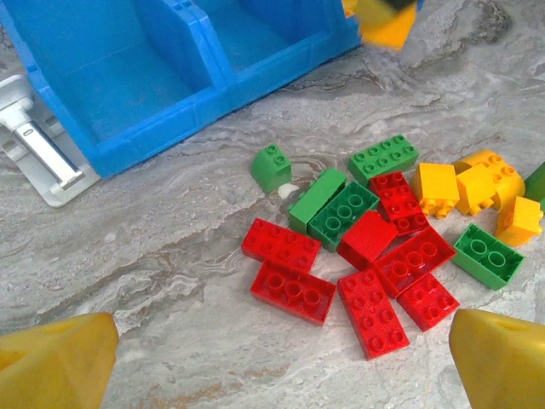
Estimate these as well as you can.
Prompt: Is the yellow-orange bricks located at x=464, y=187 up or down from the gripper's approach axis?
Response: down

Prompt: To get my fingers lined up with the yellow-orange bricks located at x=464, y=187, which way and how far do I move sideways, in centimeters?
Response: right 16.7

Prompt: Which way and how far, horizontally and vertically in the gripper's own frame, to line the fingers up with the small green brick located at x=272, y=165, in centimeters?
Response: left 0.8, down 3.3

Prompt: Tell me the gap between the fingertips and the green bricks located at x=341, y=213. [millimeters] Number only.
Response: 224

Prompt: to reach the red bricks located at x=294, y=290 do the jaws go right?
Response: yes

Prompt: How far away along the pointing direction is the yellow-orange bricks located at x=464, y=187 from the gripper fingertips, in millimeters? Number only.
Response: 212

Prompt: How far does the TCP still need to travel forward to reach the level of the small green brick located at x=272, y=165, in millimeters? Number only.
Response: 239

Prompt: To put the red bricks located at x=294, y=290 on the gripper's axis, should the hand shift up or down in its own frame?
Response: down

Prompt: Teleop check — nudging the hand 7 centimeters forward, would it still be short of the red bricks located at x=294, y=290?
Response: yes

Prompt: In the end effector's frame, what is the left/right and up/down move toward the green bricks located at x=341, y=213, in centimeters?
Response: right 5.5, down 6.8

